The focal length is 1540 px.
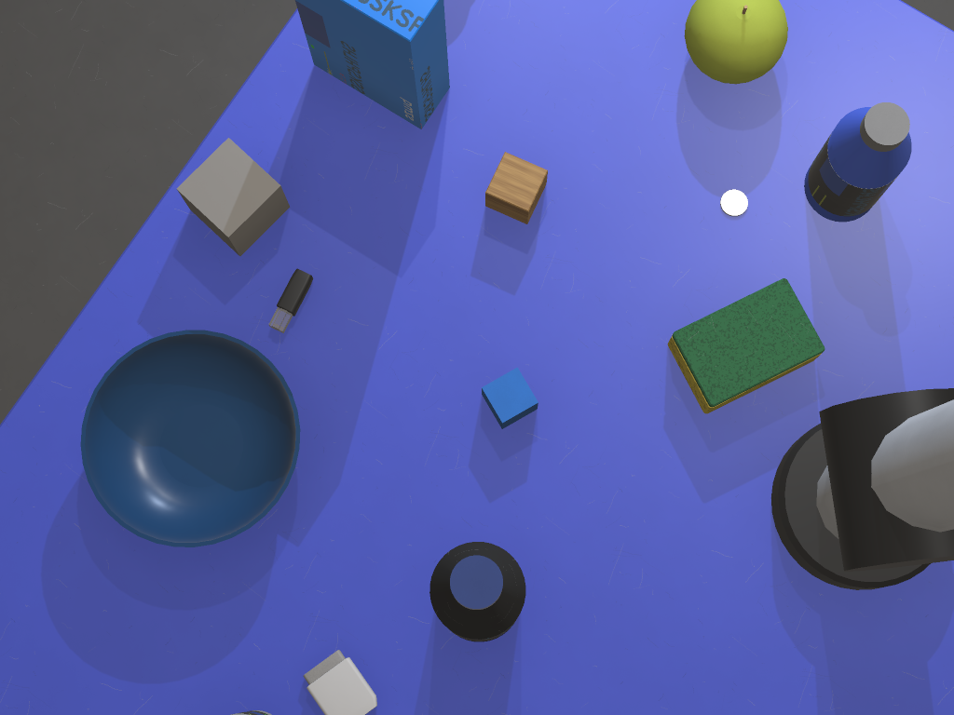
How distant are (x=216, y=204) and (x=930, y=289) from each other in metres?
0.524

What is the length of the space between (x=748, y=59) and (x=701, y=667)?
43.6 cm

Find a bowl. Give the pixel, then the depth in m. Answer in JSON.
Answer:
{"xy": [190, 438], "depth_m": 1.115}

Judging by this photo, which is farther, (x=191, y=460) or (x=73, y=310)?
(x=73, y=310)

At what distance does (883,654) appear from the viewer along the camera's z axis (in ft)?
3.558

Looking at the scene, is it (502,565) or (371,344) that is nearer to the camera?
(502,565)

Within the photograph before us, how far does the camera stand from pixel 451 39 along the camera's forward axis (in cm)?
117.7

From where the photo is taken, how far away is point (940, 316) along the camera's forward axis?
44.56 inches

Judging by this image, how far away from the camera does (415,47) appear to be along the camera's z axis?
1019mm

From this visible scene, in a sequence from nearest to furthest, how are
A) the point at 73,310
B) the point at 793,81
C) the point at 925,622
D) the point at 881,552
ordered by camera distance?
the point at 881,552 < the point at 925,622 < the point at 793,81 < the point at 73,310

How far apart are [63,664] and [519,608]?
0.351 m

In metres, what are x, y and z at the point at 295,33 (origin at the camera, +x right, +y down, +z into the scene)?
(-0.139, -0.248, 1.179)

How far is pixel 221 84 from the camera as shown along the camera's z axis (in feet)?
7.053

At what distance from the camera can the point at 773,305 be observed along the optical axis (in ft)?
3.600

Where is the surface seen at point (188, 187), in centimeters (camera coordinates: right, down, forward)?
(-20.6, -12.1, 110.1)

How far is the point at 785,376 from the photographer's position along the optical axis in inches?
44.25

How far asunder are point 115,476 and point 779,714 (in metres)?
0.496

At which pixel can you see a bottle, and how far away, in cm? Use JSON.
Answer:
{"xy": [859, 162], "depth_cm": 104.3}

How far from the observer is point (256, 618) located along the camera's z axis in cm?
109.3
